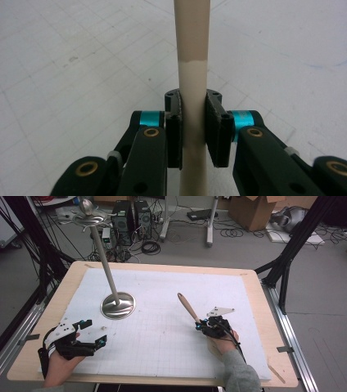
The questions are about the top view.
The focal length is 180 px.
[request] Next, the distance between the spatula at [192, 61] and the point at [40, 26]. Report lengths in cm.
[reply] 22 cm
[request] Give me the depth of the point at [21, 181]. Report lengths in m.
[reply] 0.12 m
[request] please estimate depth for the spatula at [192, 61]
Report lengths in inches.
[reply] 3 in
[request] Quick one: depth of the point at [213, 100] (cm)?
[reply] 9 cm
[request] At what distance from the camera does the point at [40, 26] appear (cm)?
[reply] 21 cm
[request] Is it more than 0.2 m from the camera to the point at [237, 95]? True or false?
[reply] false
